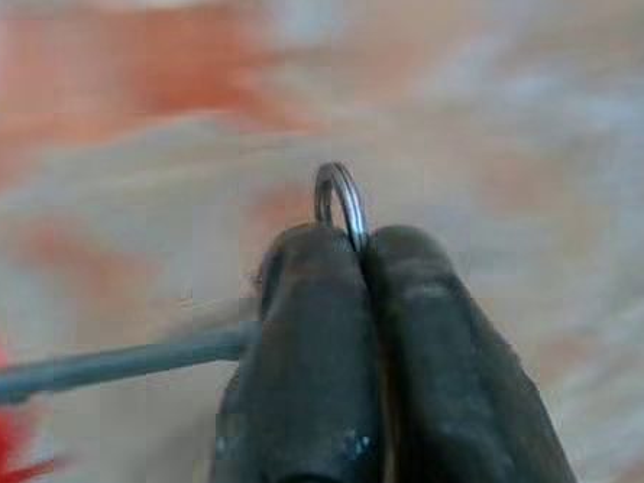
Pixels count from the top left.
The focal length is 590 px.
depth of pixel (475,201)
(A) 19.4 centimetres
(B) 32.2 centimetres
A
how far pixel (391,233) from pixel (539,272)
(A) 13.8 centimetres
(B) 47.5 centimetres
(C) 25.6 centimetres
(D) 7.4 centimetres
A
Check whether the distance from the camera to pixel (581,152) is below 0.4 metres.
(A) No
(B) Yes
B
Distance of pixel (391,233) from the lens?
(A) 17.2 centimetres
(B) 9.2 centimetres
B
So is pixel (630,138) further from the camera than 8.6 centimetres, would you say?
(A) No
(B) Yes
B
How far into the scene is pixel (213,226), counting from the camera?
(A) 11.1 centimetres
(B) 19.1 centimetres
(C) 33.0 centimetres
B
